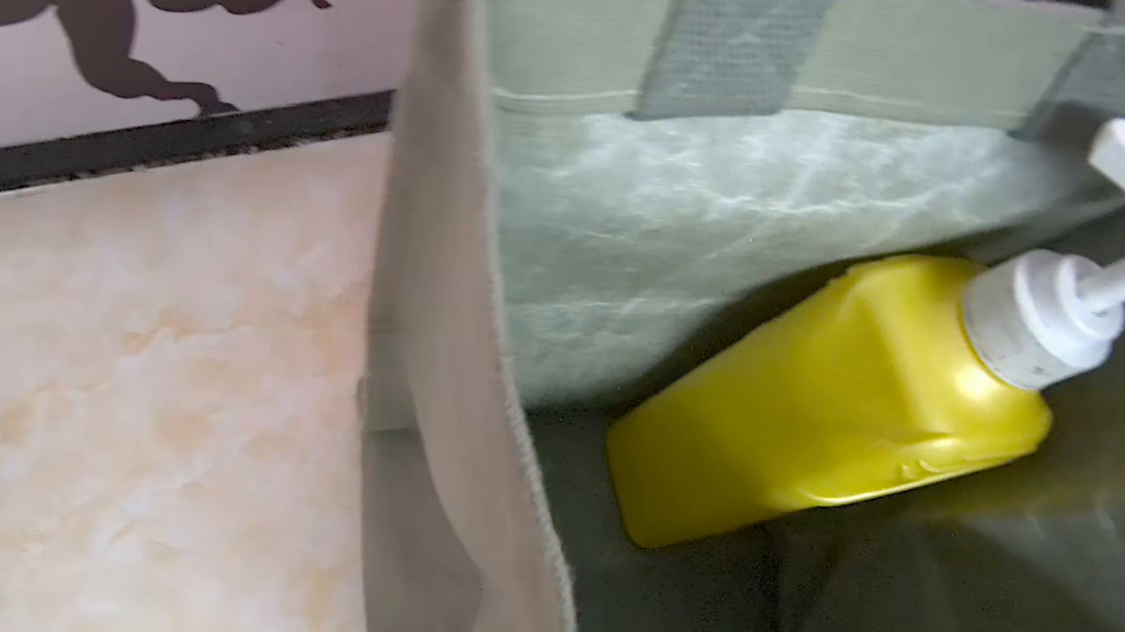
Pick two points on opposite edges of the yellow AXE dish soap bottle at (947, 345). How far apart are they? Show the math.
True span: about 7.3 cm
Edge pixels: (896, 256), (1012, 459)
Span in pixels = sqrt((1012 - 896)^2 + (459 - 256)^2) = 234 px
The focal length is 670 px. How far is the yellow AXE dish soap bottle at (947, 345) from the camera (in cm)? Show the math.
Distance from the camera = focal length * true span / span in pixels = 670 * 7.3 / 234 = 20.9 cm
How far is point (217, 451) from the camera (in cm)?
34.0
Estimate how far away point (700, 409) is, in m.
0.292
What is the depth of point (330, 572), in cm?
33.9
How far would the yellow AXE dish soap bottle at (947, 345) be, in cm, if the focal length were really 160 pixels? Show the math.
Distance from the camera = focal length * true span / span in pixels = 160 * 7.3 / 234 = 5.0 cm
